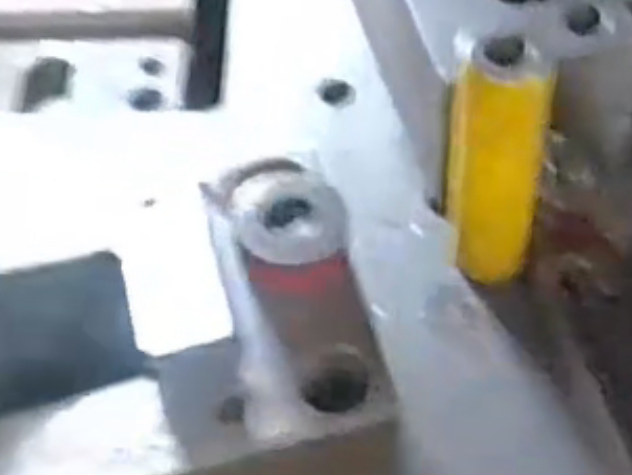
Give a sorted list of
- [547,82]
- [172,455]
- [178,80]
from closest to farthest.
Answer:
[172,455]
[547,82]
[178,80]

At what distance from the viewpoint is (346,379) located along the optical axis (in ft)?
1.464

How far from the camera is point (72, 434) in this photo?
1.417 feet

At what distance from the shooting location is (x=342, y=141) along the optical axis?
2.141 ft

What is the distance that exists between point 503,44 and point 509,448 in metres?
0.181

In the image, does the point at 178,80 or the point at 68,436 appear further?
the point at 178,80

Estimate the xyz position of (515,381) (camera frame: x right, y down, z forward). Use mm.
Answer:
(92, 67, 541)

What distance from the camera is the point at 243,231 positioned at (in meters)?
0.465

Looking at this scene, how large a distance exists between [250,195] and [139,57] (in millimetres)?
329

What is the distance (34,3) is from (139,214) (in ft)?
1.187

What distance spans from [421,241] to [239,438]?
0.198m

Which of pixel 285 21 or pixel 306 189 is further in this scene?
pixel 285 21

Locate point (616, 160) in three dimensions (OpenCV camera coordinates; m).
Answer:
(0.150, -0.039, 0.577)

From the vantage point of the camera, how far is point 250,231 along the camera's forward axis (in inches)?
18.26

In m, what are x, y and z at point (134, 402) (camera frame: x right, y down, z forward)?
(-0.066, 0.060, 0.441)

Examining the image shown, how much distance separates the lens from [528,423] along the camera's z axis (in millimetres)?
530

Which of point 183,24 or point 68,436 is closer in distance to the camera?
point 68,436

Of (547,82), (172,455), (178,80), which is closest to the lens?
(172,455)

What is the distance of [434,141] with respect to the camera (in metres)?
0.580

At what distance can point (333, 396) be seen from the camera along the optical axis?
1.463 ft

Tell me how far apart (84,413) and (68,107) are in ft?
1.141

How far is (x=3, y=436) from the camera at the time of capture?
42.9cm

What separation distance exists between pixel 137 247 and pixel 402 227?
0.180 meters
